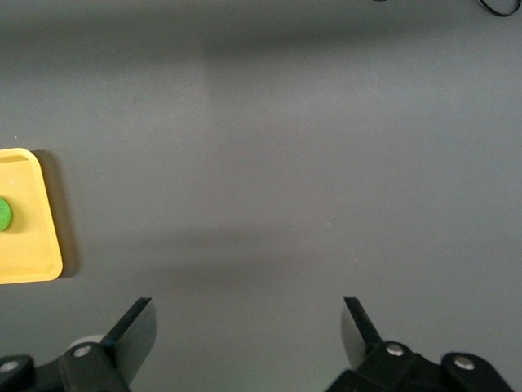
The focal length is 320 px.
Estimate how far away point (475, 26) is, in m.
0.51
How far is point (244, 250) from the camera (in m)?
0.61
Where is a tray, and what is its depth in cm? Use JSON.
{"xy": [33, 246], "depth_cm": 63.9}
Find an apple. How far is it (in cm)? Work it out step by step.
Position in the image: (4, 213)
Opposite edges: (6, 201), (6, 229)
Apparent size = 229 - 201 = 28 px
True size ≈ 5.6 cm
Depth = focal length * true size / apparent size = 320 * 5.6 / 28 = 64.0 cm
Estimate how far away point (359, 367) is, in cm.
9.2
